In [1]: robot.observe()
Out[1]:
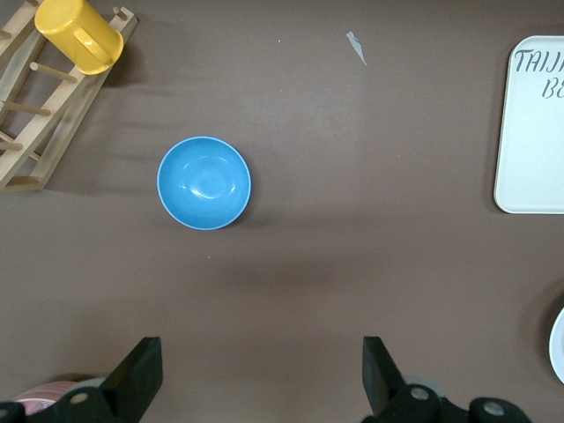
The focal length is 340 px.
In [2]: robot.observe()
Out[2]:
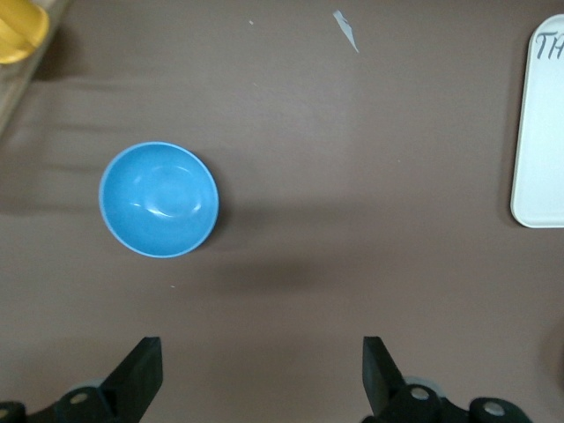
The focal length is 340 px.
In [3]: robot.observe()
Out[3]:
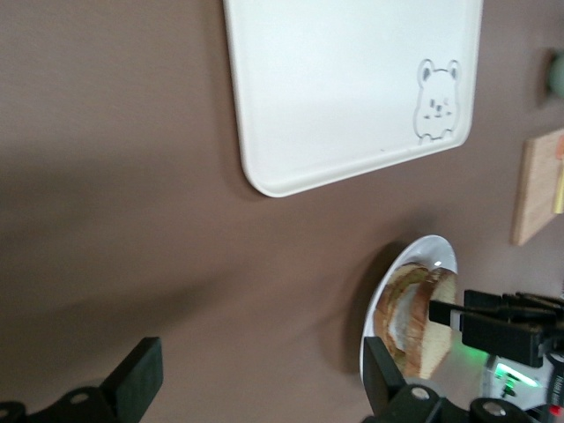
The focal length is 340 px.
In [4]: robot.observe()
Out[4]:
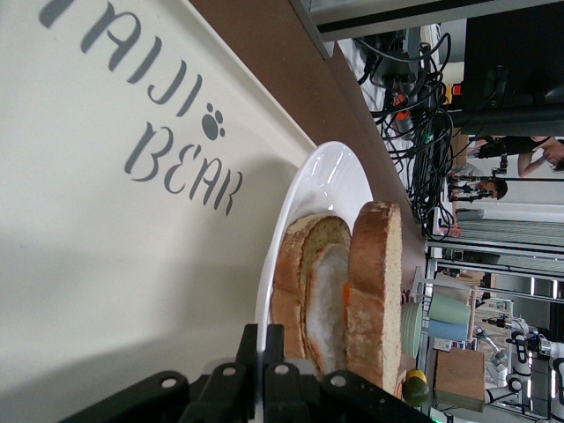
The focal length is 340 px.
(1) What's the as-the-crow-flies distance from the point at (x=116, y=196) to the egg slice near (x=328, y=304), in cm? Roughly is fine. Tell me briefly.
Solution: Approximately 12 cm.
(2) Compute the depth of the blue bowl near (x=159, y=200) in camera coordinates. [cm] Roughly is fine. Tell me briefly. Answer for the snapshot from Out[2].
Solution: Approximately 43 cm.
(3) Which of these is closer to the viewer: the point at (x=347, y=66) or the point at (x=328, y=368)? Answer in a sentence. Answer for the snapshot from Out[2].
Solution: It's the point at (x=347, y=66).
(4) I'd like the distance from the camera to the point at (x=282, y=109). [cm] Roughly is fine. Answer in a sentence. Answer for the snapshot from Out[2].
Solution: That's 43 cm.
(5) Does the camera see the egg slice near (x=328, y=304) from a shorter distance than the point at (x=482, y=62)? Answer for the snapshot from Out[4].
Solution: yes
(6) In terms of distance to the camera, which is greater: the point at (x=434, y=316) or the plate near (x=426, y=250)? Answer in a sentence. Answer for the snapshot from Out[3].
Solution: The plate near (x=426, y=250) is further away.
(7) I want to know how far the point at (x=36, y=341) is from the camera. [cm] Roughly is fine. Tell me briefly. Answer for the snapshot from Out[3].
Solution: 20 cm.
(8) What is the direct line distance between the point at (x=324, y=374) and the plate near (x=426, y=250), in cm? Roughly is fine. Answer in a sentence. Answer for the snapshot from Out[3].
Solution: The distance is about 20 cm.
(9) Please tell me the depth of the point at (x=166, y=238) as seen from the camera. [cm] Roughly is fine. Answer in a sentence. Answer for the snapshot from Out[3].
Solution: The depth is 24 cm.
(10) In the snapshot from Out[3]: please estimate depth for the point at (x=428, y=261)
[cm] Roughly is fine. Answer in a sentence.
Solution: It's roughly 46 cm from the lens.
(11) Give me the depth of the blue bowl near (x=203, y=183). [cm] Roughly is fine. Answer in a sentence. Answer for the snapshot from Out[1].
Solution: It's roughly 53 cm from the lens.
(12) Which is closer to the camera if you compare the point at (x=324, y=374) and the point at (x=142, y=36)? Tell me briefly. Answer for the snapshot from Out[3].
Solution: Looks like the point at (x=142, y=36).
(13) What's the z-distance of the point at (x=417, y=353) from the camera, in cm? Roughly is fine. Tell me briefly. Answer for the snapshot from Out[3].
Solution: 39 cm.
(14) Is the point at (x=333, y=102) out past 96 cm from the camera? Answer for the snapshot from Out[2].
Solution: no
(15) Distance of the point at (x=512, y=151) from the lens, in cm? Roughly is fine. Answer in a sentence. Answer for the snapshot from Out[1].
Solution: That's 53 cm.
